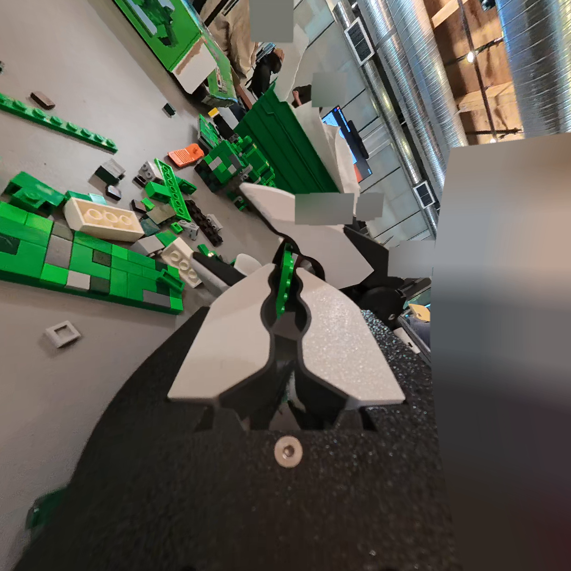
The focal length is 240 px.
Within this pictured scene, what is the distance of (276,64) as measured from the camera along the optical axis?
8.251 feet

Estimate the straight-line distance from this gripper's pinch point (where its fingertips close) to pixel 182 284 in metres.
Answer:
0.066

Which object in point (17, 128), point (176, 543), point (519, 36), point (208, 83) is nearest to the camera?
point (176, 543)

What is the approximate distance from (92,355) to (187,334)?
52 mm

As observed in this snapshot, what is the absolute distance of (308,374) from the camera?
2.76 inches

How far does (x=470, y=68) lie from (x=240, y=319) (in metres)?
5.306

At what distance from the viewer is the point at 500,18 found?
6.248 feet

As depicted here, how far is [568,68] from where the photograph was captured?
1.793 m

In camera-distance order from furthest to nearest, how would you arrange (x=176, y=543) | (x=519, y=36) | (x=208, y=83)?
(x=519, y=36) → (x=208, y=83) → (x=176, y=543)

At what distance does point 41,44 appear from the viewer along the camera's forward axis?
17.0cm

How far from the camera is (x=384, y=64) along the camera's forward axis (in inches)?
167.83

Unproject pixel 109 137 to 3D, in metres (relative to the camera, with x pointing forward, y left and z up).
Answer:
(0.181, 0.133, 0.112)

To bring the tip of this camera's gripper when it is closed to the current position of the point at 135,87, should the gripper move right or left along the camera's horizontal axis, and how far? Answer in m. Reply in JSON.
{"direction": "left", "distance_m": 0.161}

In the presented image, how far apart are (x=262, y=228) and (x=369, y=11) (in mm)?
5557

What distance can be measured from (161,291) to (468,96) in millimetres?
5434

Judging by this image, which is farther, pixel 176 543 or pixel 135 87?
pixel 135 87

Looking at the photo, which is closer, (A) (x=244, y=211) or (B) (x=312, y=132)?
(A) (x=244, y=211)

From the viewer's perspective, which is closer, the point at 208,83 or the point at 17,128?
the point at 17,128

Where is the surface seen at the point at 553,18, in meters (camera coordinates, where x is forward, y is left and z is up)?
(1.680, -1.876, 1.872)

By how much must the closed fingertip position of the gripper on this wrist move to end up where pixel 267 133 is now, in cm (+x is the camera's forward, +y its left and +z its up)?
(30.2, 3.4, 27.3)

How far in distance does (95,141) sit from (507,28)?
3.217 m

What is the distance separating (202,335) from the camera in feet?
0.271

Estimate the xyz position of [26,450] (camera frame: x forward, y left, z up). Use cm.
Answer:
(7.3, 7.9, -5.0)

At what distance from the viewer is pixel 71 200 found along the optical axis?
0.381 ft

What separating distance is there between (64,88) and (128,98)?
82 millimetres

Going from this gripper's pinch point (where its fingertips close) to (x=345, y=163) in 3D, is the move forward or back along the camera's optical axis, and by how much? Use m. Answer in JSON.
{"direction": "forward", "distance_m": 0.308}

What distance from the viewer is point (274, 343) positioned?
0.080 metres
